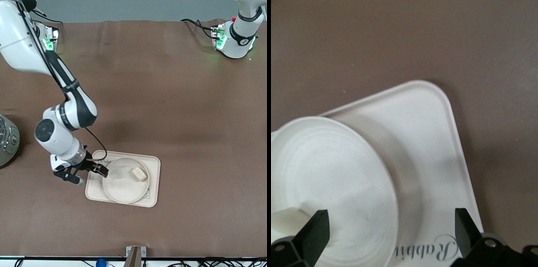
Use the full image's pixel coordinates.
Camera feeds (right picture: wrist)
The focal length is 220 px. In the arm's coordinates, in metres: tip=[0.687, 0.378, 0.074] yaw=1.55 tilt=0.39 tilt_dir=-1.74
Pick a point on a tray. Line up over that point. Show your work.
Tray: at (433, 139)
Going straight down, the gripper lands at: (419, 187)
Gap right in the picture ≈ 0.015 m
Gap up in the picture ≈ 0.051 m
Picture right, in the arm's axes = (cos(yaw), sin(yaw)) = (cos(1.55), sin(1.55)) = (0.021, 1.000)
Picture up, in the arm's axes = (-sin(yaw), cos(yaw)) = (-1.000, 0.021)
Move = gap right * picture right + gap up * picture up = 0.015 * (0.021, 1.000) + 0.051 * (-1.000, 0.021) = (-0.051, 0.016) m
Goal = tip + move = (0.687, 0.378) + (-0.051, 0.016) = (0.636, 0.394) m
Length of the move = sqrt((-0.051)^2 + 0.016^2) = 0.053 m
Lined up already (within 0.02 m)? 0.053 >= 0.02, so no
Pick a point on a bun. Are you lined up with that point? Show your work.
Bun: at (278, 221)
Going straight down, the gripper lands at: (419, 187)
Gap right in the picture ≈ -0.167 m
Gap up in the picture ≈ -0.048 m
Picture right, in the arm's axes = (cos(yaw), sin(yaw)) = (cos(1.55), sin(1.55)) = (0.021, 1.000)
Picture up, in the arm's axes = (-sin(yaw), cos(yaw)) = (-1.000, 0.021)
Move = gap right * picture right + gap up * picture up = -0.167 * (0.021, 1.000) + (-0.048) * (-1.000, 0.021) = (0.044, -0.168) m
Goal = tip + move = (0.687, 0.378) + (0.044, -0.168) = (0.731, 0.210) m
Length of the move = sqrt(0.044^2 + (-0.168)^2) = 0.174 m
Lined up (within 0.02 m)? 0.174 >= 0.02, so no
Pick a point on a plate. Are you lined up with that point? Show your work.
Plate: at (333, 166)
Going straight down, the gripper lands at: (419, 187)
Gap right in the picture ≈ -0.111 m
Gap up in the picture ≈ 0.015 m
Picture right, in the arm's axes = (cos(yaw), sin(yaw)) = (cos(1.55), sin(1.55)) = (0.021, 1.000)
Picture up, in the arm's axes = (-sin(yaw), cos(yaw)) = (-1.000, 0.021)
Move = gap right * picture right + gap up * picture up = -0.111 * (0.021, 1.000) + 0.015 * (-1.000, 0.021) = (-0.017, -0.111) m
Goal = tip + move = (0.687, 0.378) + (-0.017, -0.111) = (0.670, 0.267) m
Length of the move = sqrt((-0.017)^2 + (-0.111)^2) = 0.112 m
Lined up (within 0.02 m)? 0.112 >= 0.02, so no
